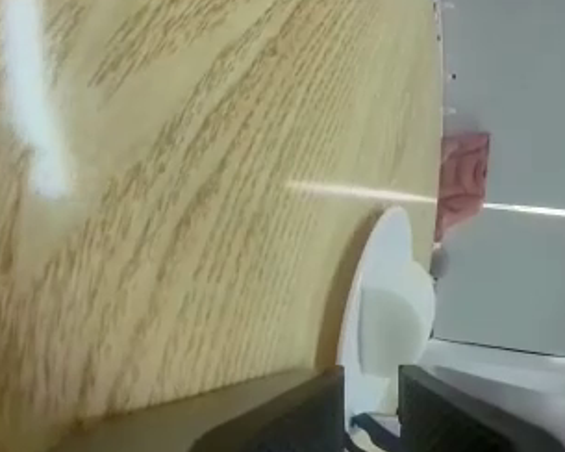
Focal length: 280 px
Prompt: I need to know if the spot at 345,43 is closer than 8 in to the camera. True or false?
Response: true

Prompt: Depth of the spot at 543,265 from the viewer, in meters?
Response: Depth: 1.643 m.

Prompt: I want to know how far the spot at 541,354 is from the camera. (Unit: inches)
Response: Estimated at 74.9 in.

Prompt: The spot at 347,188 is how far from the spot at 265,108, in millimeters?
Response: Best guess: 60 mm.

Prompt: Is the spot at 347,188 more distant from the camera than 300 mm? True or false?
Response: false

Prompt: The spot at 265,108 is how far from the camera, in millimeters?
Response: Maybe 82 mm.

